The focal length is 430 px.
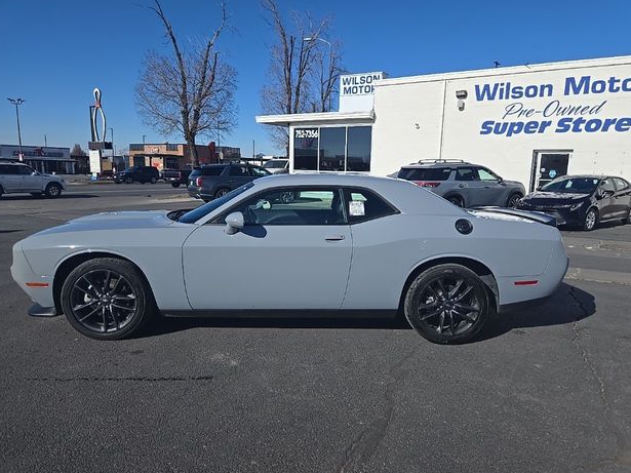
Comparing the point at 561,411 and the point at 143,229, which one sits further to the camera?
the point at 143,229

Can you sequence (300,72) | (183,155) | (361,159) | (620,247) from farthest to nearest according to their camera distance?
(183,155) → (300,72) → (361,159) → (620,247)

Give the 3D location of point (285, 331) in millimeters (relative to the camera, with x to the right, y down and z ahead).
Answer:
(-285, 916, 4105)

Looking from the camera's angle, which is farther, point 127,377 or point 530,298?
point 530,298

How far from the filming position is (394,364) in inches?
137

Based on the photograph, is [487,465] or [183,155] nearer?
[487,465]

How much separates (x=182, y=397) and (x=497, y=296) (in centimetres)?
281

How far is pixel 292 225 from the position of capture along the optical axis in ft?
12.4

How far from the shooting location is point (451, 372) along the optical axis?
335cm

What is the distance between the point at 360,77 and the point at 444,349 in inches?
810

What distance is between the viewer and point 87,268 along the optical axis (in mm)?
3735

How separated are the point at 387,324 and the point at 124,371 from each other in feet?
7.96

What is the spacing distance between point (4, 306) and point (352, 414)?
427cm

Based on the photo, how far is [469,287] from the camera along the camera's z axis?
3792mm

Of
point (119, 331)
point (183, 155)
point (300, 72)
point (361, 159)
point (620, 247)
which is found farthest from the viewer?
point (183, 155)

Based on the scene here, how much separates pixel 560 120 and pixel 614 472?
16254 millimetres

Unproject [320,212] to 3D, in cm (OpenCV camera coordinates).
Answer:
(5, -22, 392)

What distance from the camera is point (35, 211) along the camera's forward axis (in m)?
15.0

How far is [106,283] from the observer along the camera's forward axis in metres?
3.79

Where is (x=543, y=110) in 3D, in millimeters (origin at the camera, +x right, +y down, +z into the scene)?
(8487, -4699, 15902)

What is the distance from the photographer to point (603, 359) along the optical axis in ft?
11.8

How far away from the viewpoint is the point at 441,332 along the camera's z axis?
385 cm

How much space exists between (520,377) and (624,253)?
676 centimetres
